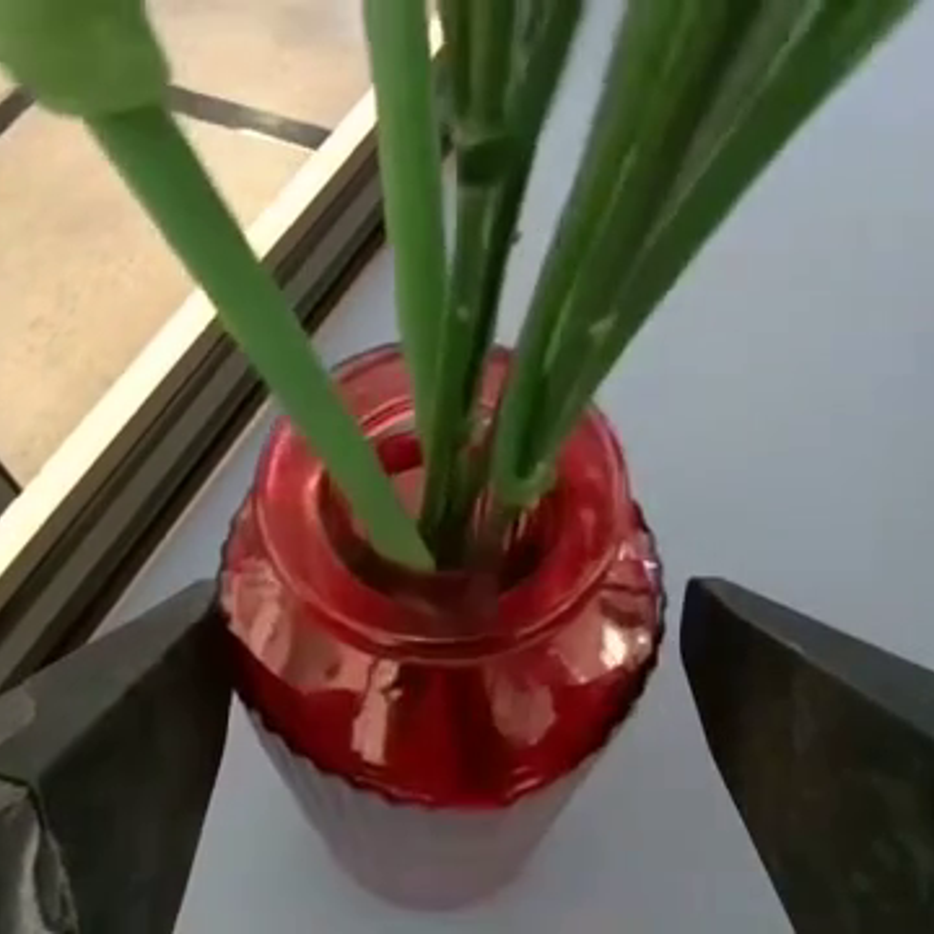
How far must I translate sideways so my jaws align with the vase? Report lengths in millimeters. Left 4 millimetres.
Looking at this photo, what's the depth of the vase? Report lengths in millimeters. 81 millimetres.
